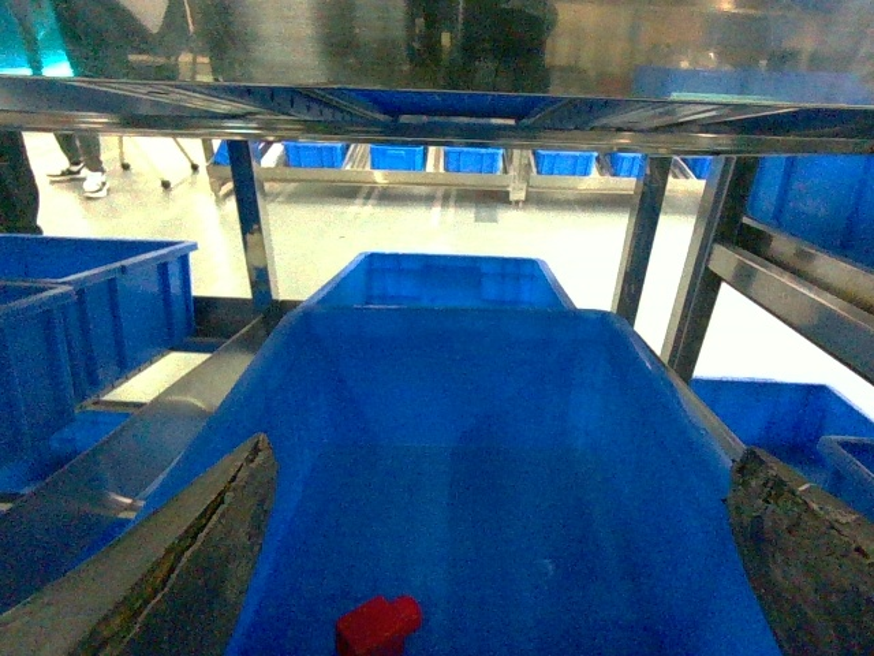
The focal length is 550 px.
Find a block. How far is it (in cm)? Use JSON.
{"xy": [378, 625], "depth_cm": 37.5}
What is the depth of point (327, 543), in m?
0.483
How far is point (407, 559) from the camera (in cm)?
47.0
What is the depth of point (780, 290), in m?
0.700
